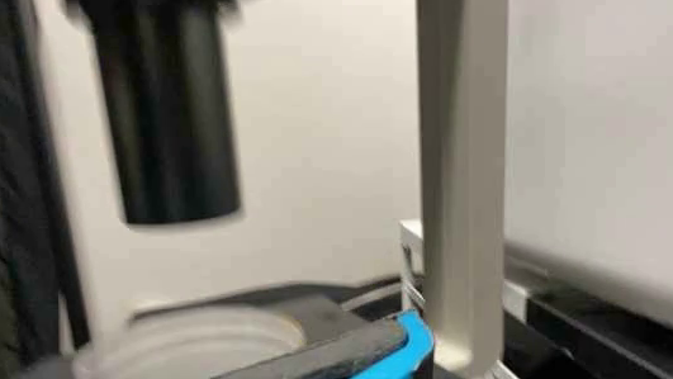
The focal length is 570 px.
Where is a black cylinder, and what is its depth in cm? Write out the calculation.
Pixel: (160, 56)
Opposite edges: (151, 3), (189, 221)
Apparent span = √((189 − 151)² + (221 − 3)²) = 221 px
True span ≈ 6.5 cm
Depth = focal length × true span ÷ apparent span = 570 × 6.5 ÷ 221 = 16.8 cm
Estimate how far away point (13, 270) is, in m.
0.83
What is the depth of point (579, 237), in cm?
33.3
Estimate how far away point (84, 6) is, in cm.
16.8
